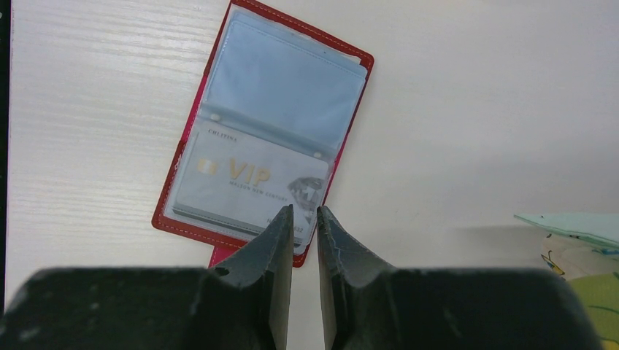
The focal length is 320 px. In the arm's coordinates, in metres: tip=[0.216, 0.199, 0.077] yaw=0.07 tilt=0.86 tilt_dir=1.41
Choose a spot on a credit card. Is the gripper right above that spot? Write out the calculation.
Credit card: pixel (246, 176)
Going straight down, the gripper lands at: (282, 196)
Gap right in the image: about -0.023 m
Gap up in the image: about 0.013 m
Image right, in the arm's axes = (cos(yaw), sin(yaw)) = (cos(0.07), sin(0.07)) = (0.998, 0.070)
Image up, in the arm's axes = (-sin(yaw), cos(yaw)) = (-0.070, 0.998)
Move = gap right * image right + gap up * image up = -0.023 * (0.998, 0.070) + 0.013 * (-0.070, 0.998) = (-0.024, 0.011) m
New position = tip + move = (0.216, 0.199) + (-0.024, 0.011) = (0.192, 0.210) m
Length of the move = sqrt((-0.024)^2 + 0.011^2) = 0.026 m
Lined up (within 0.02 m)? 0.026 >= 0.02, so no
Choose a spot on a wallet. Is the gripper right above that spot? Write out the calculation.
Wallet: pixel (258, 153)
Going straight down, the gripper lands at: (282, 196)
Gap right in the image: about -0.015 m
Gap up in the image: about 0.028 m
Image right, in the arm's axes = (cos(yaw), sin(yaw)) = (cos(0.07), sin(0.07)) = (0.998, 0.070)
Image up, in the arm's axes = (-sin(yaw), cos(yaw)) = (-0.070, 0.998)
Move = gap right * image right + gap up * image up = -0.015 * (0.998, 0.070) + 0.028 * (-0.070, 0.998) = (-0.017, 0.027) m
New position = tip + move = (0.216, 0.199) + (-0.017, 0.027) = (0.199, 0.226) m
Length of the move = sqrt((-0.017)^2 + 0.027^2) = 0.032 m
Lined up (within 0.02 m)? 0.032 >= 0.02, so no
